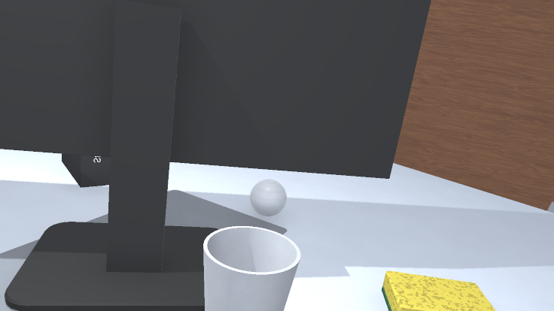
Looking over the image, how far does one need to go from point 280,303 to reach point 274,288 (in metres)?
0.022

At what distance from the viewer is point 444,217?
0.779 m

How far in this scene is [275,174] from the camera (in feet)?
2.867

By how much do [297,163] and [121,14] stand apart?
231 mm

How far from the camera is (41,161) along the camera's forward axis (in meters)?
0.761

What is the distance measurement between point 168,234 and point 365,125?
0.279 m

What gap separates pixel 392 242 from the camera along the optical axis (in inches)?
25.47

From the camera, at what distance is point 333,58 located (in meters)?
0.460

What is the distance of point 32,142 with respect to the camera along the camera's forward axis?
428 millimetres

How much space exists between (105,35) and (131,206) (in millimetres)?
166

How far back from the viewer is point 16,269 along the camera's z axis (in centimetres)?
45.4

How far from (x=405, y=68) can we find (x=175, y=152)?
0.870 ft

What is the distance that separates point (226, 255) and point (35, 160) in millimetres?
534

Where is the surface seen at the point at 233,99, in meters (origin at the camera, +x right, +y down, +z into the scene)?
(-0.045, -0.058, 0.453)

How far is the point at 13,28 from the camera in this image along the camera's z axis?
396 mm

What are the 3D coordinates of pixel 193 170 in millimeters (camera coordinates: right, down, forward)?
(-158, 28, 829)

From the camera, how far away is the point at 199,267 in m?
0.488

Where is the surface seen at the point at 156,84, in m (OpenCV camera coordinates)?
(-0.111, -0.066, 0.408)
